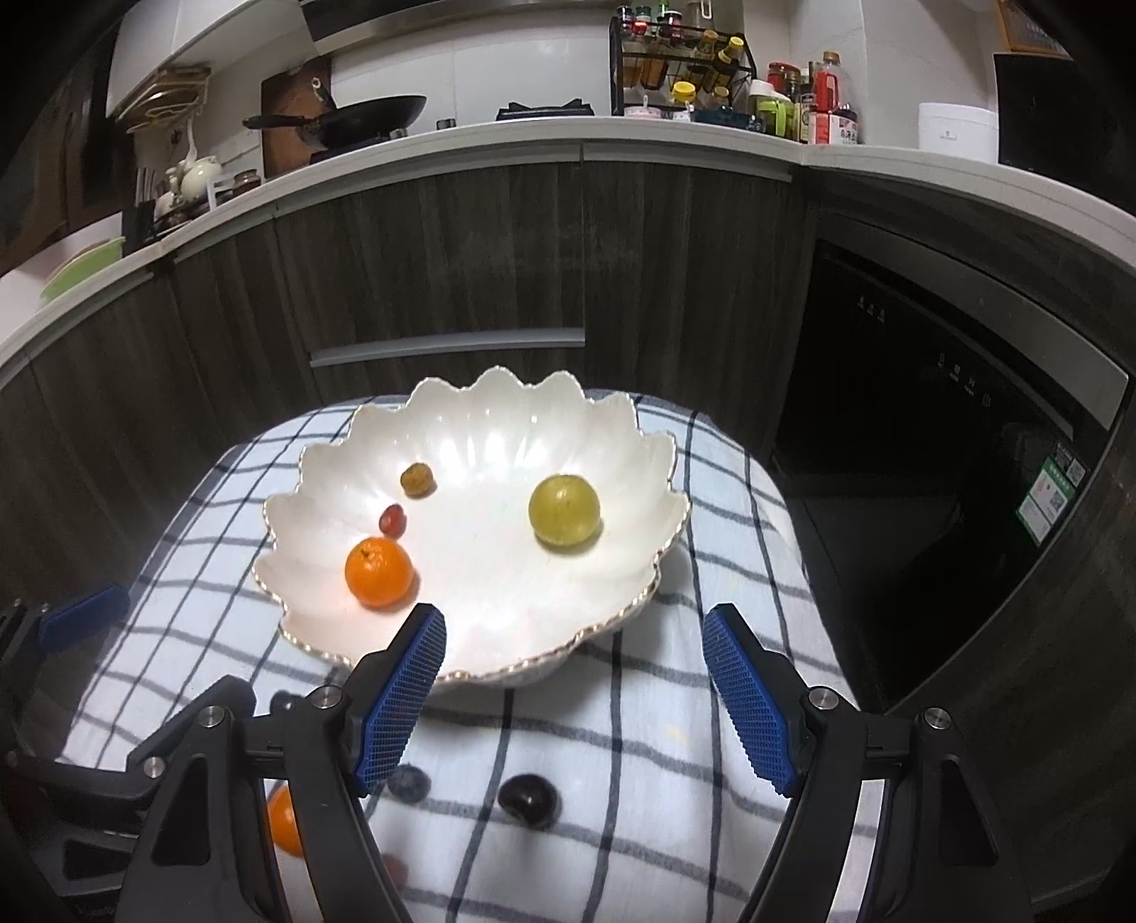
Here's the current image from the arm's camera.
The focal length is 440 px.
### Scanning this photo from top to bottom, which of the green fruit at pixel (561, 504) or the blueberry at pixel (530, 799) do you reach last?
the blueberry

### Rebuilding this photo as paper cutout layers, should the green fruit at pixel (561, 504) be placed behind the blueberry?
yes

